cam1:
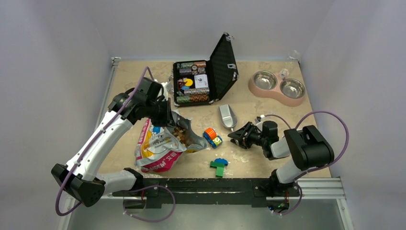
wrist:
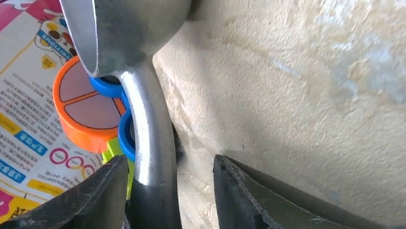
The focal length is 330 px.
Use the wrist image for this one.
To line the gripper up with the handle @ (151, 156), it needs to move 0.5cm left.
